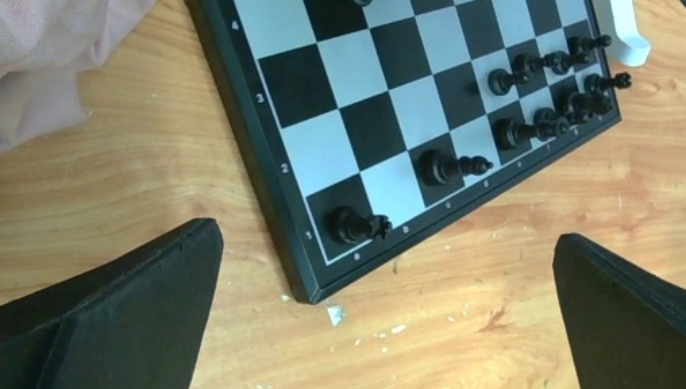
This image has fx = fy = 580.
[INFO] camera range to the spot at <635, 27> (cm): 41.4
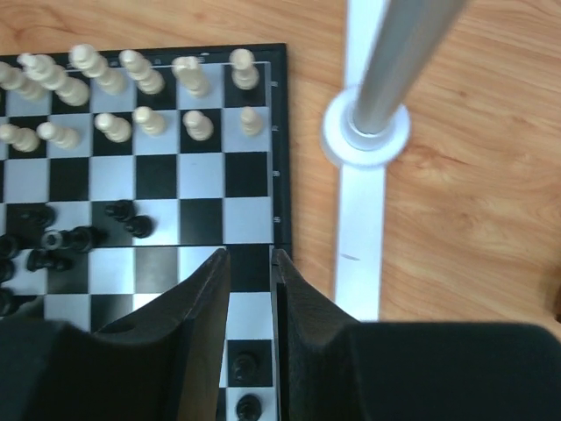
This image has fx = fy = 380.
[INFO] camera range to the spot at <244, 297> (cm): 25.6
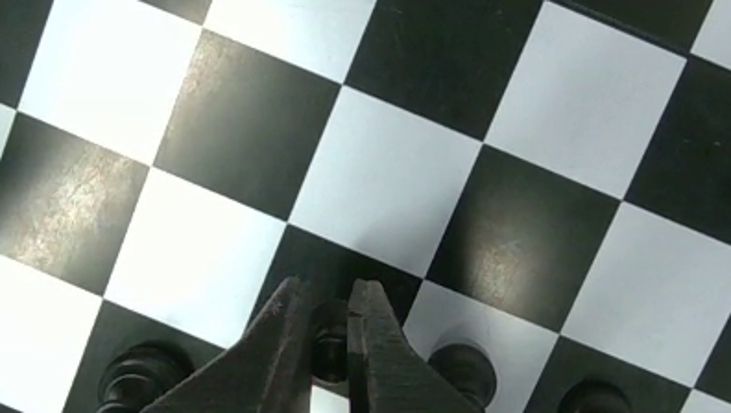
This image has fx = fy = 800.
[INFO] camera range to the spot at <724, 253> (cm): 16.7
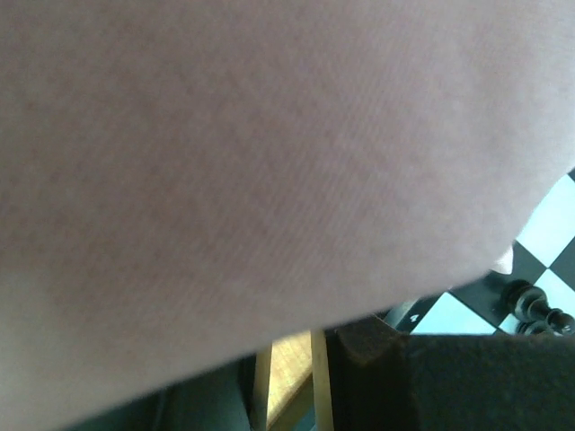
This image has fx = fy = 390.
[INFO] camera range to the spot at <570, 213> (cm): 15.3
